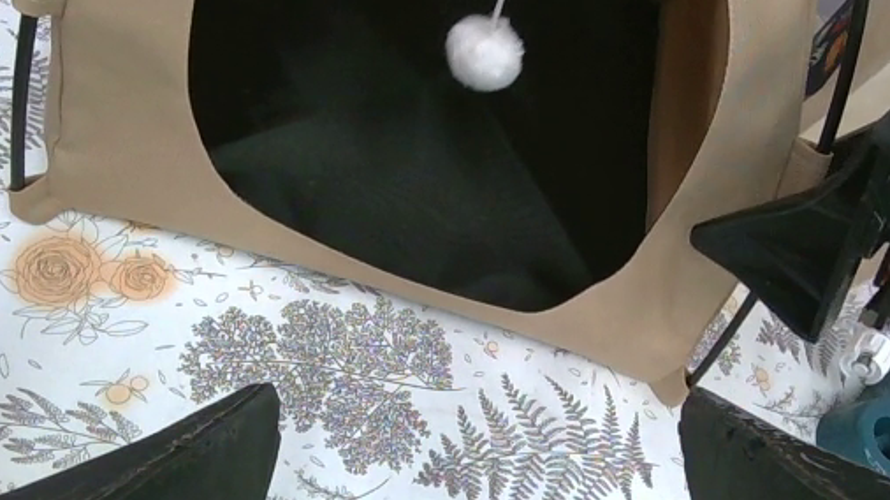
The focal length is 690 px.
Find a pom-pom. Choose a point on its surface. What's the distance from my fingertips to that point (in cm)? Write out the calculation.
Where the fingertips would meet: pixel (475, 402), depth ~ 14.9 cm
Pom-pom: pixel (484, 46), depth ~ 35.9 cm
Forward = object depth - fingertip depth = 35.9 - 14.9 = 21.0 cm
Right of the fingertips ~ 0.2 cm
Down from the fingertips ~ -15.9 cm
Total distance = sqrt(forward**2 + right**2 + down**2) = sqrt(21.0**2 + 0.2**2 + (-15.9)**2) = 26.3 cm
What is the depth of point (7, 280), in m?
0.358
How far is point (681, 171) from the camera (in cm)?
35.7
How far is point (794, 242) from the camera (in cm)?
28.9
